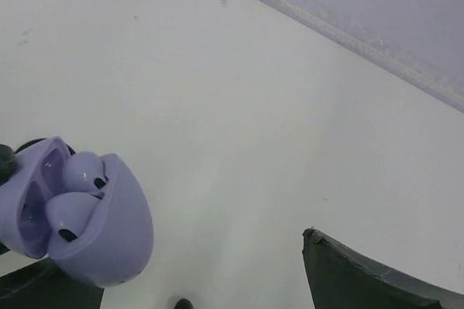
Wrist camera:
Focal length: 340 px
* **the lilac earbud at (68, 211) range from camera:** 0.09 m
